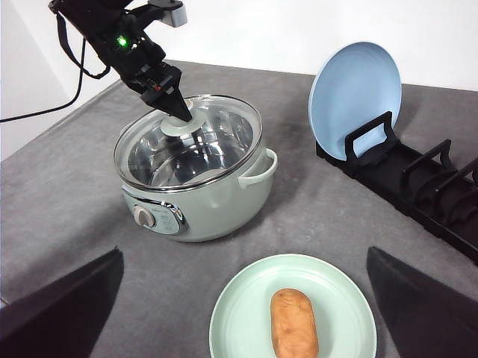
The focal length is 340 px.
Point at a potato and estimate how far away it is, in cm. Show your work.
Location: (295, 333)
Opposite edges: (271, 323), (315, 322)
Apparent size = √((315 − 271)² + (323 − 322)²) = 44 px
Actual size ≈ 5.1 cm
Depth = focal length × actual size / apparent size = 340 × 5.1 / 44 = 39.4 cm
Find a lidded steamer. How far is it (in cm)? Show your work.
Location: (217, 209)
Opposite edges: (124, 196), (261, 146)
Apparent size = √((261 − 124)² + (196 − 146)²) = 146 px
Actual size ≈ 22.2 cm
Depth = focal length × actual size / apparent size = 340 × 22.2 / 146 = 51.7 cm
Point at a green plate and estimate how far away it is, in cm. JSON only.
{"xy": [239, 314], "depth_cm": 45.3}
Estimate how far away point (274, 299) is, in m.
0.43
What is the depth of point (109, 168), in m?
0.74
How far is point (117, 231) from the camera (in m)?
0.61
